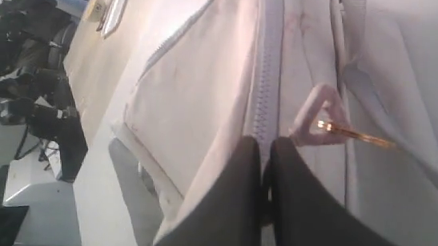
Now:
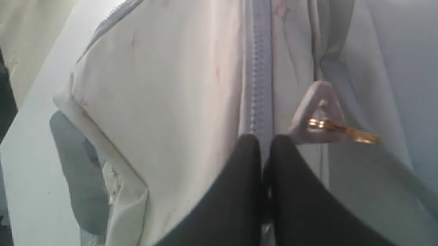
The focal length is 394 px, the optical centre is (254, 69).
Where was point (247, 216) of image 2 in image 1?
on the gripper
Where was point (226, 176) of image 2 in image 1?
on the gripper
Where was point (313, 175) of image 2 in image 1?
on the gripper
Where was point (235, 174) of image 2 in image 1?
on the gripper
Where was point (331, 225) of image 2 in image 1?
on the gripper
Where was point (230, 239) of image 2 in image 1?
on the gripper
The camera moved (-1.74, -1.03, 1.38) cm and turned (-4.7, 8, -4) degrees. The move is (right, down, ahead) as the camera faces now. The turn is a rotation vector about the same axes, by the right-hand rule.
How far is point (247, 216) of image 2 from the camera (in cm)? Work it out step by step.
Match in image 1: it moves with the camera, so can't triangulate
Depth ≈ 7.7 cm
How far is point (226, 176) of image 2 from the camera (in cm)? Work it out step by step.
Match in image 1: it moves with the camera, so can't triangulate
Depth ≈ 9.3 cm
